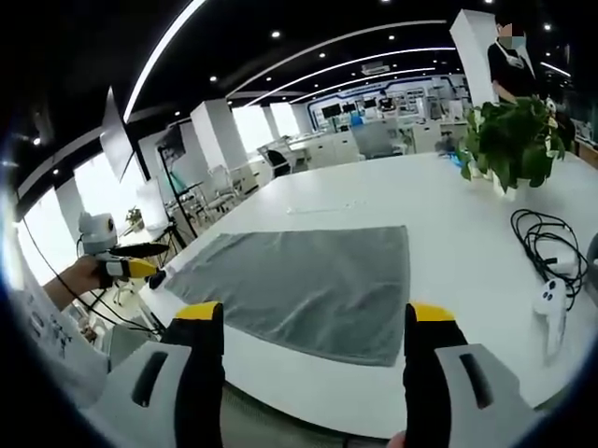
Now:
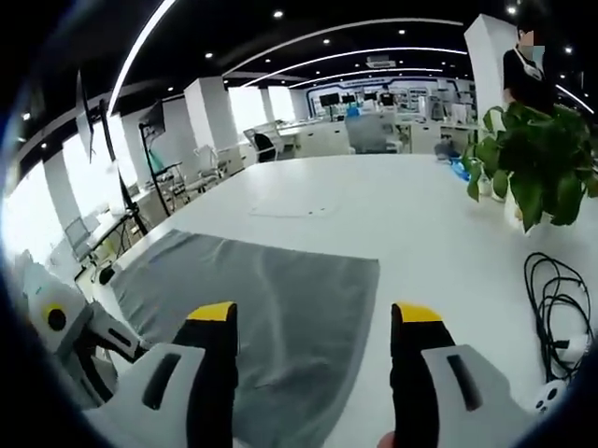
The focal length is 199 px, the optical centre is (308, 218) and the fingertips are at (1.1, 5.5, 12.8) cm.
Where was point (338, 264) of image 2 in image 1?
[379, 232]
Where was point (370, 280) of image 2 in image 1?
[403, 239]
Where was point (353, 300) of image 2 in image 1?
[394, 252]
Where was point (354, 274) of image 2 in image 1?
[391, 237]
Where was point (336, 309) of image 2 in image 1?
[384, 259]
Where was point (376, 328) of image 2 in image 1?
[414, 275]
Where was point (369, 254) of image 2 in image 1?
[398, 223]
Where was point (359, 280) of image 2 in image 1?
[395, 239]
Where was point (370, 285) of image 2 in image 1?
[404, 243]
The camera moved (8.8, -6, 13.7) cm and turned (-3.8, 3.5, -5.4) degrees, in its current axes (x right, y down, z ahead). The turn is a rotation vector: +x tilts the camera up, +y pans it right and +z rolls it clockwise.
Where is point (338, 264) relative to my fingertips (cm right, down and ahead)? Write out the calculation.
Match in image 1: (379, 232)
Lens distortion: small
Without the rotation = (379, 232) rotated by (3.8, -3.5, 5.4) degrees = (364, 225)
Disparity in y = 225 − 264 = -39 px
Pixels from centre = 225 − 218 = 7 px
Depth = (focal length × move down − pixels from centre × move ahead) ÷ disparity = (199 × (-6) − 7 × 13.7) ÷ (-39) = (-1194 − 95.9) ÷ (-39) = -1289.9 ÷ (-39) = 33.1 cm
Right of the camera ≈ 5.3 cm
Down from the camera ≈ 7.9 cm
From the fingertips = (right, down, depth) − fingertips = (5.3, 7.9, 33.1) − (1.1, 5.5, 12.8) = (4.2, 2.4, 20.3) cm
Would the fingertips close on that exact spot? no
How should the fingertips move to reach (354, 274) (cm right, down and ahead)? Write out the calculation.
Match in image 1: (391, 237)
Lens distortion: small
Without the rotation = (391, 237) rotated by (3.8, -3.5, 5.4) degrees = (375, 230)
Disparity in y = 230 − 274 = -44 px
Pixels from centre = 230 − 218 = 12 px
Depth = (focal length × move down − pixels from centre × move ahead) ÷ disparity = (199 × (-6) − 12 × 13.7) ÷ (-44) = (-1194 − 164.4) ÷ (-44) = -1358.4 ÷ (-44) = 30.9 cm
Right of the camera ≈ 7.6 cm
Down from the camera ≈ 9.2 cm
From the fingertips = (right, down, depth) − fingertips = (7.6, 9.2, 30.9) − (1.1, 5.5, 12.8) = (6.5, 3.7, 18.1) cm
Would the fingertips close on that exact spot? no
